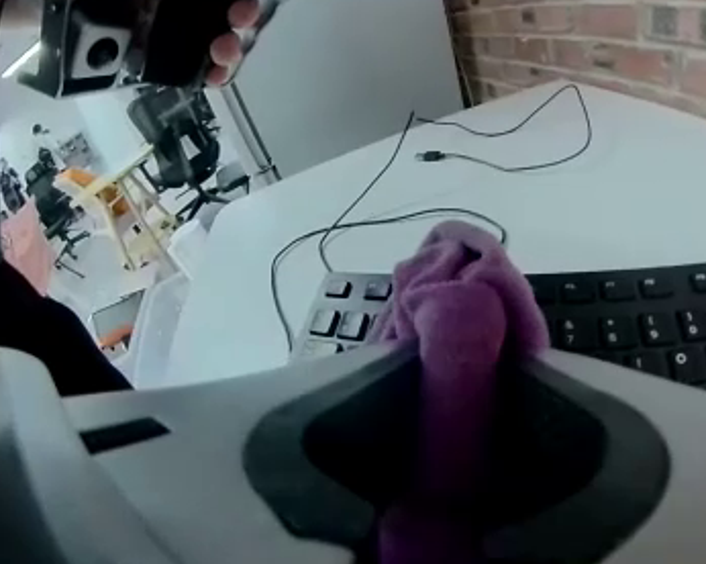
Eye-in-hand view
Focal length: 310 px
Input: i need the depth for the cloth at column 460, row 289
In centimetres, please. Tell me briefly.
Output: About 9.6 centimeters from the camera.
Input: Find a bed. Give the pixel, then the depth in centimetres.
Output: This photo doesn't show any bed.
